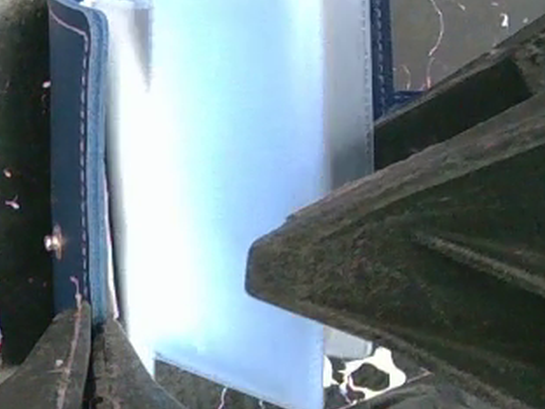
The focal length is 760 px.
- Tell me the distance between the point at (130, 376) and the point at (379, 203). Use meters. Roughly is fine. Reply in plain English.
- The estimated distance from the point at (379, 203) to the point at (130, 376) is 0.05 m.
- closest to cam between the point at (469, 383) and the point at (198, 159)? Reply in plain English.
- Of the two, the point at (469, 383) and the point at (198, 159), the one nearest the camera is the point at (469, 383).
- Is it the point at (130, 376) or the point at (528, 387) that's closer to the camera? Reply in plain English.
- Between the point at (528, 387) and the point at (130, 376), the nearer to the camera turns out to be the point at (130, 376).
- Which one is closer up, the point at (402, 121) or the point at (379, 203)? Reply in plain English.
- Of the point at (379, 203) and the point at (402, 121), the one nearer the lens is the point at (379, 203).
